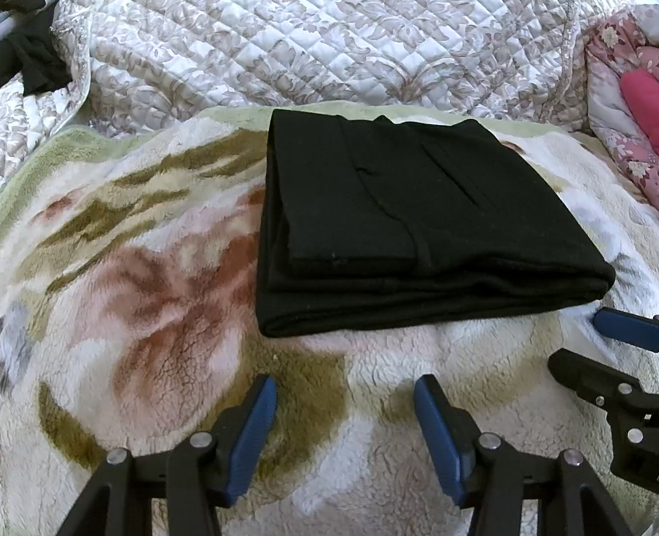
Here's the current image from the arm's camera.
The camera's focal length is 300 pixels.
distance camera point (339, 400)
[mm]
112mm

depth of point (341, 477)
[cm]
9.1cm

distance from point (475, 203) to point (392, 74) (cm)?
29.1cm

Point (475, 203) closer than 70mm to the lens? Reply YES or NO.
NO

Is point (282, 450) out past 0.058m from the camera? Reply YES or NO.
YES

